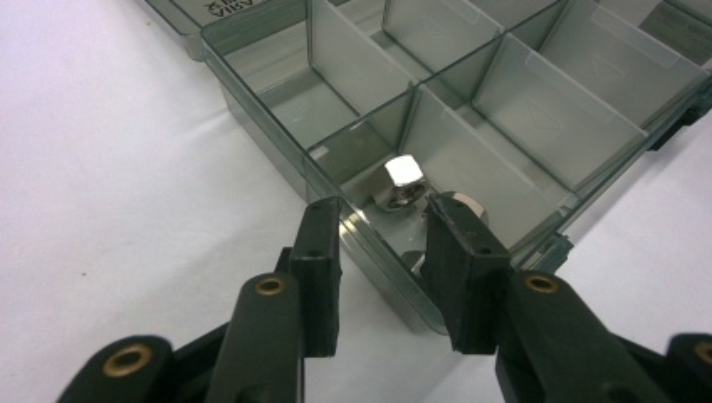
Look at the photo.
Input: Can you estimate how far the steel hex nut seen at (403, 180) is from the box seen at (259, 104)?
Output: Looks like 5.3 cm.
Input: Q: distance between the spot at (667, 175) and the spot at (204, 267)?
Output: Looks like 20.9 cm.
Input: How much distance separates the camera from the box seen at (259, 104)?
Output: Estimated at 11.6 cm.
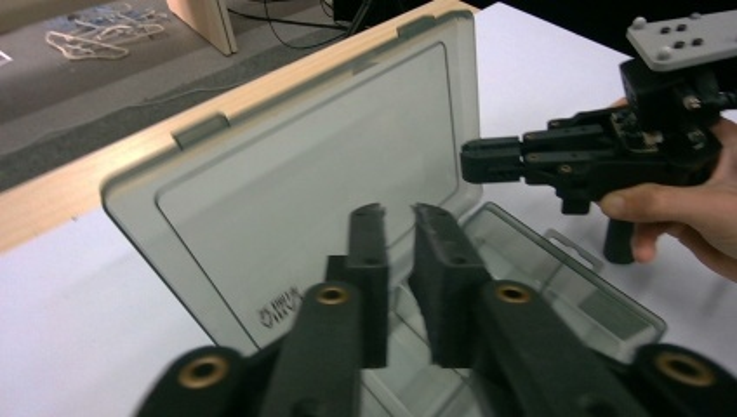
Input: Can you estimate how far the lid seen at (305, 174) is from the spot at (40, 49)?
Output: Looks like 219.2 cm.
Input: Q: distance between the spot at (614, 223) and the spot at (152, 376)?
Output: Looks like 32.0 cm.
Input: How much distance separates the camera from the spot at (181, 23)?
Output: Estimated at 185.1 cm.
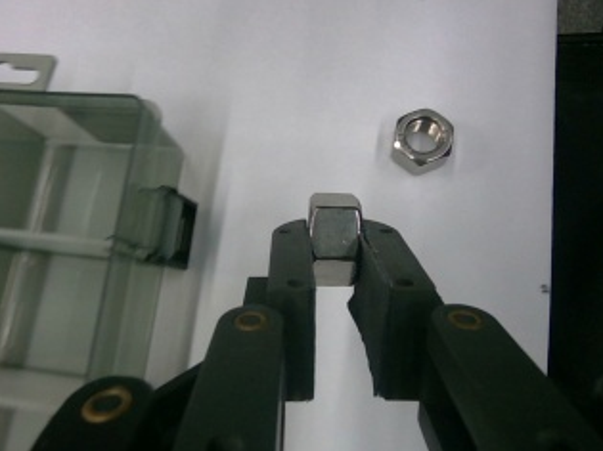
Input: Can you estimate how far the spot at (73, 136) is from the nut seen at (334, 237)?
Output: Looks like 13.6 cm.
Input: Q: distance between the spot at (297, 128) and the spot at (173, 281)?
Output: Looks like 8.0 cm.
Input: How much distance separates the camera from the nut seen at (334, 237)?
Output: Estimated at 9.2 cm.
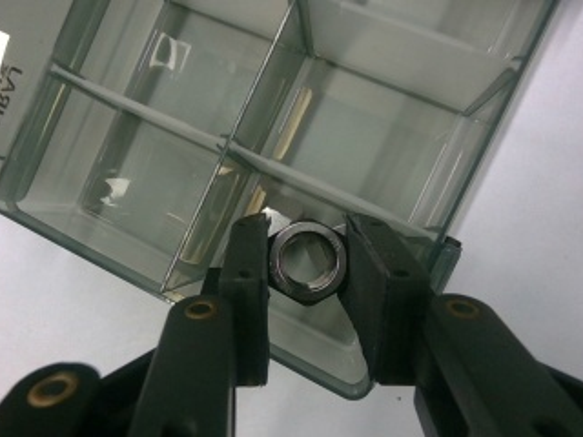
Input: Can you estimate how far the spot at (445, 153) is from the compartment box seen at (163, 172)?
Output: Looks like 10.9 cm.
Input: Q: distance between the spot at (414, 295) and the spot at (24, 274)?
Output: Looks like 16.9 cm.
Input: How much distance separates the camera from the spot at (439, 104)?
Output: Estimated at 14.7 cm.
